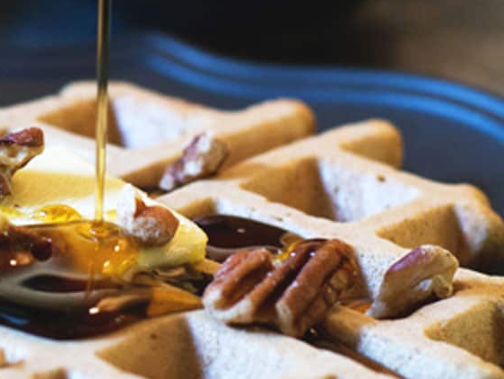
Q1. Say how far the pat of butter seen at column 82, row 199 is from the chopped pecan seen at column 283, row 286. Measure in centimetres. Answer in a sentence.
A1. In the real scene, the pat of butter seen at column 82, row 199 and the chopped pecan seen at column 283, row 286 are separated by 3.8 cm, point to point.

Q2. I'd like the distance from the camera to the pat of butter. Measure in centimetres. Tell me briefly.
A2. The depth of the pat of butter is 40.9 cm.

